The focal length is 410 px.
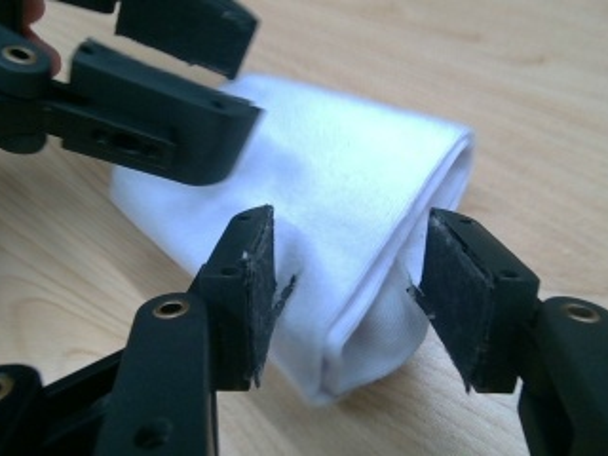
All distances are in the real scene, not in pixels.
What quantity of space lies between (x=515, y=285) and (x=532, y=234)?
89mm

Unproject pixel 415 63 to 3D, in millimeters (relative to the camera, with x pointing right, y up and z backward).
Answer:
(54, 80, -198)

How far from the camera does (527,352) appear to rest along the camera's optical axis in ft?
0.219

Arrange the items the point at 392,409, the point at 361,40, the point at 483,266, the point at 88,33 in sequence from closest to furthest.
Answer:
the point at 483,266
the point at 392,409
the point at 361,40
the point at 88,33

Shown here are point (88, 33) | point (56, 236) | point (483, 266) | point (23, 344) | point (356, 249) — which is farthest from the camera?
point (88, 33)

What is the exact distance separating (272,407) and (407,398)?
0.039 meters

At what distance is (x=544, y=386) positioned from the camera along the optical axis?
6.3cm

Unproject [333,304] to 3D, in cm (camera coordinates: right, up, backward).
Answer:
(0.6, -1.6, -8.7)

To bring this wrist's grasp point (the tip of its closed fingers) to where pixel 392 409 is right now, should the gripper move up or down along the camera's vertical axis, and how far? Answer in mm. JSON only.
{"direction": "down", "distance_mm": 45}

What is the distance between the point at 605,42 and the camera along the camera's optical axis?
0.639 feet

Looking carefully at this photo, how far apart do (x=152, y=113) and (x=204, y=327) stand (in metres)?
0.044

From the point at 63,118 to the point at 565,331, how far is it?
9.7 cm

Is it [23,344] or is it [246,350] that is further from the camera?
[23,344]

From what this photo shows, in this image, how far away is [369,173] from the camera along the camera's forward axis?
0.328ft

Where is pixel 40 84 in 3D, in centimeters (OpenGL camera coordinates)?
(-4.7, 2.5, -7.4)

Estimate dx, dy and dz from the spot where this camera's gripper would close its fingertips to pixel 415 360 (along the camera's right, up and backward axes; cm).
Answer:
(2.1, -3.3, -1.1)

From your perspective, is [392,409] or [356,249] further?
[392,409]

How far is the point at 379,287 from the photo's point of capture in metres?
0.091

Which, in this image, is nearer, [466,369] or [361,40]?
[466,369]

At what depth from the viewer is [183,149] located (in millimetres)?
86

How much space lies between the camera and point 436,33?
211 millimetres

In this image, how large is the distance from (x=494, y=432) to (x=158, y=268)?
0.387 ft

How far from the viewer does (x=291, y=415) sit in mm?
118

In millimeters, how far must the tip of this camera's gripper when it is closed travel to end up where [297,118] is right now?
39

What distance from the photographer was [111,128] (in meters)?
0.080

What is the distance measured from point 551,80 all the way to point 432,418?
0.159 m

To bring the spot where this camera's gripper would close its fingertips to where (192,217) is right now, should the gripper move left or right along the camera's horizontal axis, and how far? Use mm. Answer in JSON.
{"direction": "left", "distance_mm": 41}
